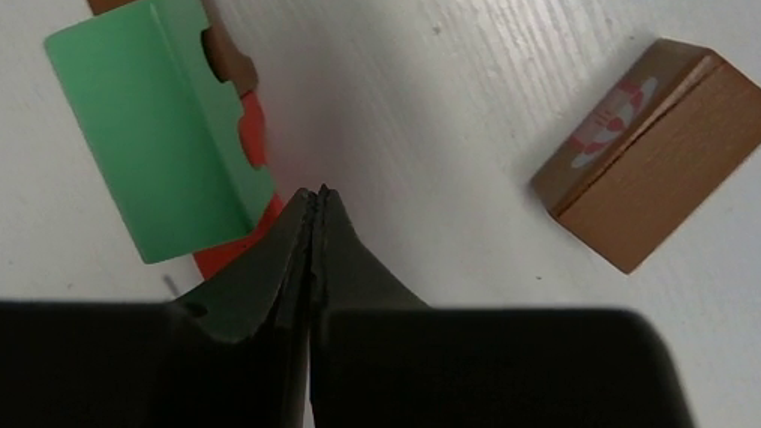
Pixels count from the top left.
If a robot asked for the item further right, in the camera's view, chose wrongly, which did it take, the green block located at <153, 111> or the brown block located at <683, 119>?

the green block

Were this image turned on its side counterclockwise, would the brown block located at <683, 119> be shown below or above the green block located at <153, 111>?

above

